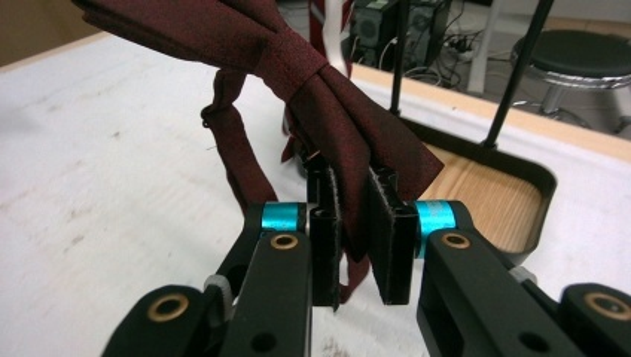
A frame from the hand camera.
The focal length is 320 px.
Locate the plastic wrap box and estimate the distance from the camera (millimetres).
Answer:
not in frame
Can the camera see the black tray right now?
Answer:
yes
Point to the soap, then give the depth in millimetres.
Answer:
not found
